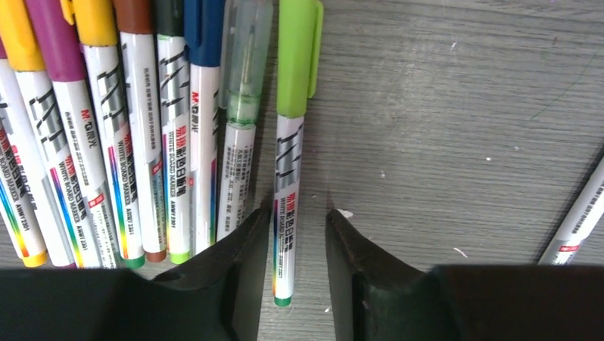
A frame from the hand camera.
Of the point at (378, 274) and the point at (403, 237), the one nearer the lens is the point at (378, 274).
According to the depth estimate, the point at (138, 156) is 12.7 centimeters from the camera.
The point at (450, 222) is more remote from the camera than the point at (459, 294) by 11.9 centimeters.
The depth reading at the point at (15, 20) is 10.5 centimeters.
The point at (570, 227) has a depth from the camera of 14.4 centimeters.
